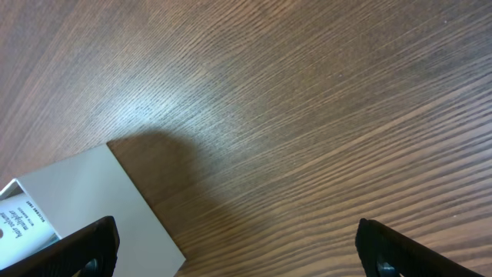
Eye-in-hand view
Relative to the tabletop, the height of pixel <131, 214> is 1.2 inches.
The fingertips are 5.9 inches off the tabletop.
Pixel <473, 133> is 0.0 inches above the tabletop.
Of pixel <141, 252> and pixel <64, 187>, pixel <141, 252> is lower.
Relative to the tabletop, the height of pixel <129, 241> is 2.0 inches.
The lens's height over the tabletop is 8.8 inches.
